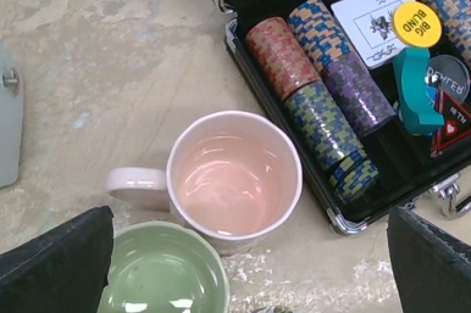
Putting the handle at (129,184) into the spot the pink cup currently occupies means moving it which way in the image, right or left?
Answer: right
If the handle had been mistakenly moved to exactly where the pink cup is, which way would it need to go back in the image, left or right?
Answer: left
